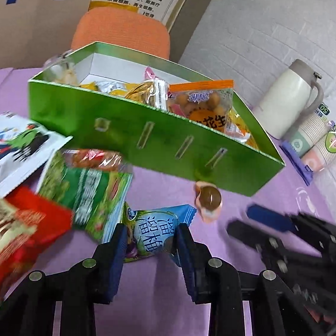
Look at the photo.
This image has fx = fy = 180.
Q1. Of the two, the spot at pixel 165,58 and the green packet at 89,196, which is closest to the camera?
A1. The green packet at 89,196.

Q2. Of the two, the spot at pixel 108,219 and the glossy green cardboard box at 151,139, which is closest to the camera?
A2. The spot at pixel 108,219.

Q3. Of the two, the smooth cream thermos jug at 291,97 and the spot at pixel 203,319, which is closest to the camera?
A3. The spot at pixel 203,319.

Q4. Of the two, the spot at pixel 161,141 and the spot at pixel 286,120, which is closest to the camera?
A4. The spot at pixel 161,141.

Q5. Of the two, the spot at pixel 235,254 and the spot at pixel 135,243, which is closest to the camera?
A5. The spot at pixel 135,243.

